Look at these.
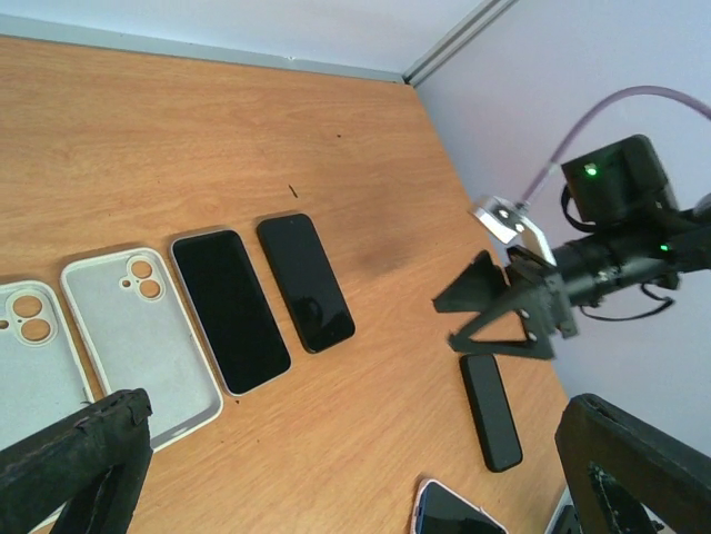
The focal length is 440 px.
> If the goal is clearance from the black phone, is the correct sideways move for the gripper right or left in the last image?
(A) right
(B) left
(A) right
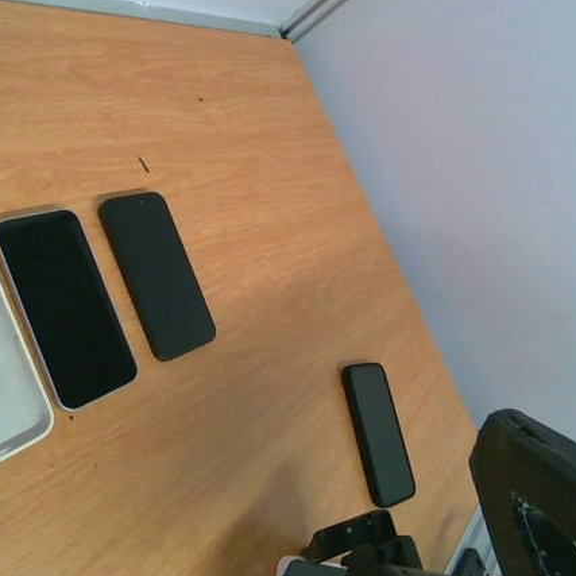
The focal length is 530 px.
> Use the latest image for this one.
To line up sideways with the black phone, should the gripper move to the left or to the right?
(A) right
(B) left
(B) left
